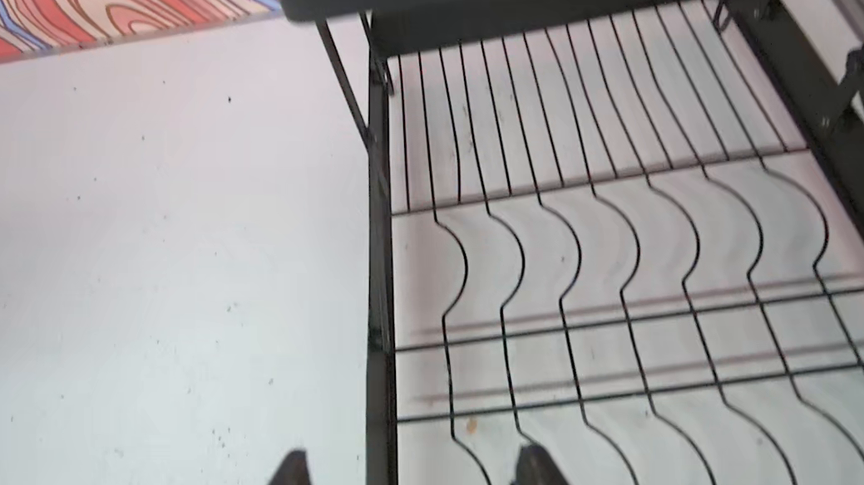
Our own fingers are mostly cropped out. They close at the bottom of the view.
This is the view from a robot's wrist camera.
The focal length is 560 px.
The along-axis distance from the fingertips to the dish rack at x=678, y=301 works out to 19.1 centimetres.
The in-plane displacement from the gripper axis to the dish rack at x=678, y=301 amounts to 14.6 centimetres to the right and 12.1 centimetres down.
